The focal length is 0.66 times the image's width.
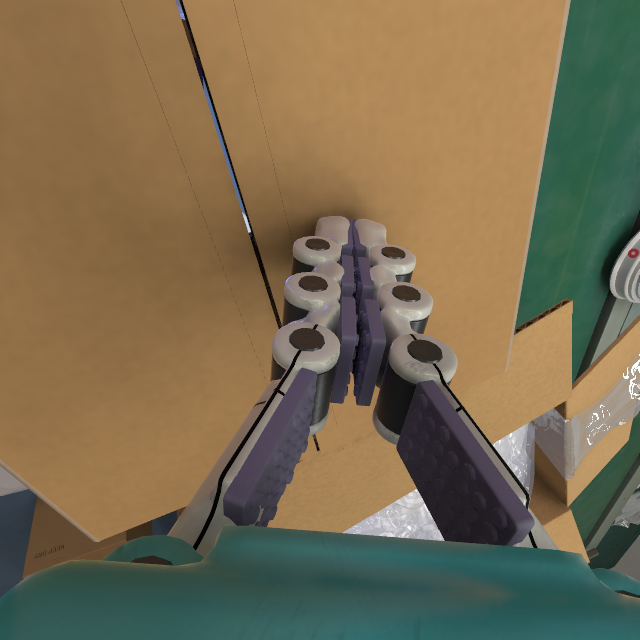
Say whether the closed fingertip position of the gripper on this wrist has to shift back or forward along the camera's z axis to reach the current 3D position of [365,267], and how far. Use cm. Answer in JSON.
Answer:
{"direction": "back", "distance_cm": 2.3}

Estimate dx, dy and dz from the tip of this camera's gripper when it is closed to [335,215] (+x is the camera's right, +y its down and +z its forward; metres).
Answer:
(-0.004, -0.020, 0.008)

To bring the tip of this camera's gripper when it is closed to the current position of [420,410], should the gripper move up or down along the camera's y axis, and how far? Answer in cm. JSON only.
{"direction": "down", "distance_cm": 3.7}

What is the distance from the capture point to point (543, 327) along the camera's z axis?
11.25 inches

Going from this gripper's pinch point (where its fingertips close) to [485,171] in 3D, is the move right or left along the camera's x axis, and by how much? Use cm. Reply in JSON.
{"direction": "right", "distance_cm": 5.6}

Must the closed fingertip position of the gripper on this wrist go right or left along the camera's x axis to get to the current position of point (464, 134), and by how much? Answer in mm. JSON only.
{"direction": "right", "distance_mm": 43}

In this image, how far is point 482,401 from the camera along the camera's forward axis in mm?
314

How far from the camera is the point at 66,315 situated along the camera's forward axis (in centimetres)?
14.6

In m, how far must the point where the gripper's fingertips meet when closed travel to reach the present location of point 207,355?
0.070

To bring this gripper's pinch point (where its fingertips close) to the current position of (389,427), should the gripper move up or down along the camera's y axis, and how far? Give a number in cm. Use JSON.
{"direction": "down", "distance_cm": 4.4}

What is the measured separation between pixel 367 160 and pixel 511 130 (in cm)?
6.1

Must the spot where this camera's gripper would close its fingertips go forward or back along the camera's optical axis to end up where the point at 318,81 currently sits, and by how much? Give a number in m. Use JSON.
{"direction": "back", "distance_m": 0.020}

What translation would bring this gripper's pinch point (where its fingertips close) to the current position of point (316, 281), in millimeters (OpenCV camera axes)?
(-11, 8, -35)

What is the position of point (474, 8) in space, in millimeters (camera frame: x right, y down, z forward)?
(48, -97, 133)

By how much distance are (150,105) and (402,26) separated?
7.8cm

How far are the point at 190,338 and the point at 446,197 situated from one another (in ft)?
0.380

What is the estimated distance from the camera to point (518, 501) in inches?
2.64

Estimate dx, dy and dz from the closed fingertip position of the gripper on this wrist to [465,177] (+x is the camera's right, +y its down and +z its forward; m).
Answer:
(0.047, -0.038, 0.020)

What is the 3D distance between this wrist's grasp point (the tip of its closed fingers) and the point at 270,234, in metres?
0.030

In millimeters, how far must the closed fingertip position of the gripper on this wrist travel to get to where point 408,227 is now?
40
